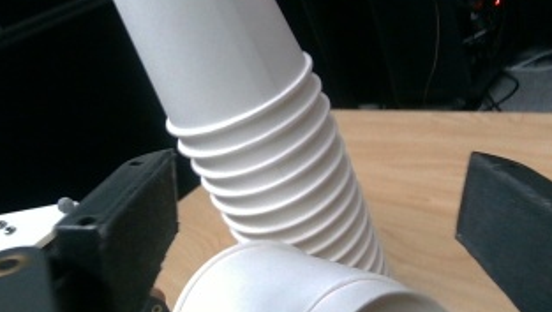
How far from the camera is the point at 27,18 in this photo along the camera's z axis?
1033 mm

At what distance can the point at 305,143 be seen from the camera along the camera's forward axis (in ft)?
0.637

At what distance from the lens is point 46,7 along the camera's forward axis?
105.8 cm

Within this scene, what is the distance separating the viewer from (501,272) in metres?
0.084

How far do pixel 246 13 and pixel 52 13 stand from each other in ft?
3.573

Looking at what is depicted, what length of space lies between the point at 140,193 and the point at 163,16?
11.0 cm

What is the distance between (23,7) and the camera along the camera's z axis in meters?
1.027

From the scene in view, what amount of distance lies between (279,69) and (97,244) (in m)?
0.133

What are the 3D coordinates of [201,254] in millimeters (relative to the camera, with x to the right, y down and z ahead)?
(-99, 132, 513)

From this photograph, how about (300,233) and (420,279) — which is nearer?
(300,233)

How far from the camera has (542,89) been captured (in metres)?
1.601

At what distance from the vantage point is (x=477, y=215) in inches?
3.62

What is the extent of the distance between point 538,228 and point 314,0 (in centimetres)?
165.3

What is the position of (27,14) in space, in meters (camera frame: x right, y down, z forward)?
(-0.671, -0.381, 1.034)

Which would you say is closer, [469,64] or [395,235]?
[395,235]

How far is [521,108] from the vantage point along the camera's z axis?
5.092 ft

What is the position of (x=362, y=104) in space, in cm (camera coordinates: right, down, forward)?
(41.4, -24.5, 183.6)

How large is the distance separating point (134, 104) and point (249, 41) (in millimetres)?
1114

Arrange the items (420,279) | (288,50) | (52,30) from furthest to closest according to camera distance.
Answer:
(52,30) > (420,279) > (288,50)

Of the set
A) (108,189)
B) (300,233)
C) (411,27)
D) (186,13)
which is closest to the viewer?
(108,189)

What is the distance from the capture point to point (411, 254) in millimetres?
367

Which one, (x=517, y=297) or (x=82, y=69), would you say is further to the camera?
(x=82, y=69)

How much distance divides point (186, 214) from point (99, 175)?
0.651 metres
